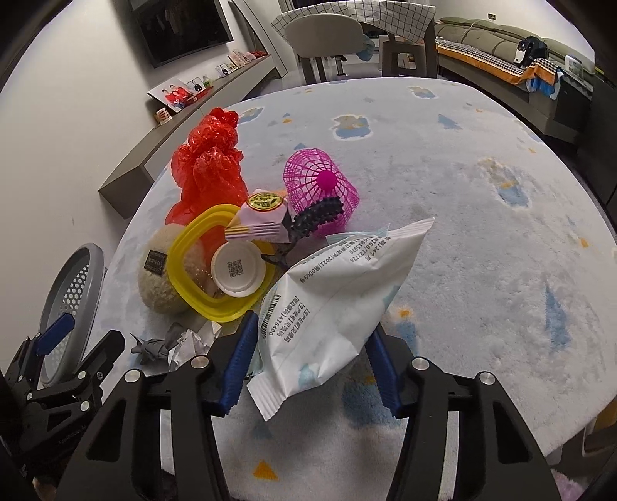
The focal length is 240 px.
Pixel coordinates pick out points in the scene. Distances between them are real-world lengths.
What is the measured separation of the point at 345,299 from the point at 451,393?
0.192 feet

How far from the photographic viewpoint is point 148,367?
15.5 centimetres

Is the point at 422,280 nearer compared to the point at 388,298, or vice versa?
the point at 388,298

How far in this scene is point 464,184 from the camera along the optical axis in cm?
19.1

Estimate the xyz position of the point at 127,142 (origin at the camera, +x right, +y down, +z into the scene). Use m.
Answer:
(-0.896, -0.593, 0.790)

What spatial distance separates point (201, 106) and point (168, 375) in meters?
1.320

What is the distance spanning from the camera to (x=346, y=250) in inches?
4.06

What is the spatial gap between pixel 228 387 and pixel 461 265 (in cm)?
16.7

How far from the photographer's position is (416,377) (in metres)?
0.068

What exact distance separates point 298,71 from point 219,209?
362.0cm

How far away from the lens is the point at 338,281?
0.327ft

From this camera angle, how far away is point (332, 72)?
205.2 centimetres

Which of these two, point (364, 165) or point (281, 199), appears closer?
point (281, 199)

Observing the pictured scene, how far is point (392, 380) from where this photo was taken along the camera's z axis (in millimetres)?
70

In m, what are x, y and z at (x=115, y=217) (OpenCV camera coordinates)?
(-0.865, -0.207, 0.782)

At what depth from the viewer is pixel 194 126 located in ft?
2.969

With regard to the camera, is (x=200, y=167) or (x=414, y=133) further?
(x=414, y=133)

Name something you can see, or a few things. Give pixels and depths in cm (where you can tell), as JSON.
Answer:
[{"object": "white printed plastic pouch", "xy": [335, 293], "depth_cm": 10.0}, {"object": "yellow plastic ring lid", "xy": [182, 275]}]
